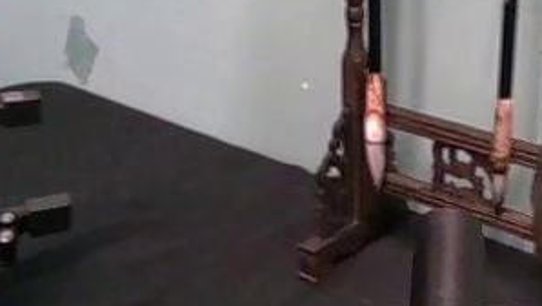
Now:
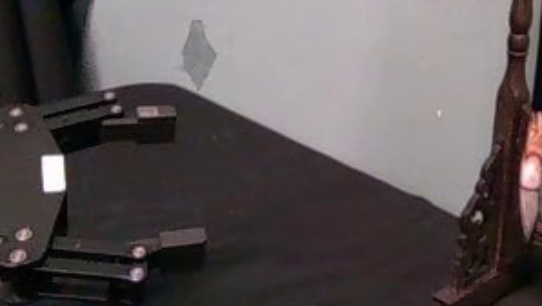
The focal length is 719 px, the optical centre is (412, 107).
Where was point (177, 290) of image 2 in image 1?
[64, 265]
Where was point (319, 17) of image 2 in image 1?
[190, 5]
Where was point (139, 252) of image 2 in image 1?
[7, 217]
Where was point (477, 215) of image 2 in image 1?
[332, 171]
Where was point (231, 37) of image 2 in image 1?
[110, 30]
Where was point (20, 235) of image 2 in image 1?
out of view
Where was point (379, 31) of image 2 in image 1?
[245, 15]
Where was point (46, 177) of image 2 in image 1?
out of view
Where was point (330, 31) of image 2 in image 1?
[201, 18]
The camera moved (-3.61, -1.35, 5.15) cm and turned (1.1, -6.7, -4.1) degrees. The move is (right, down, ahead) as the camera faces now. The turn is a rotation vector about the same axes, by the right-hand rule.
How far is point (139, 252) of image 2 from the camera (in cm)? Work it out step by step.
Match in image 1: (7, 217)
Lens distortion: small
Without the rotation = (7, 217) rotated by (-1.1, 6.7, 4.1) degrees = (104, 200)
Shift in y = 200 - 252 = -52 px
Pixels from centre = 200 - 107 = 93 px
Depth = (focal length * move down - pixels from centre * move ahead) / shift = (719 * (-1.35) - 93 * 5.15) / (-52) = (-970.65 - 478.95) / (-52) = -1449.6 / (-52) = 27.9 cm
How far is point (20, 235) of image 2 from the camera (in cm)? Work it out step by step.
Match in image 1: out of view, so can't triangulate
Depth by eye ≈ 26.6 cm
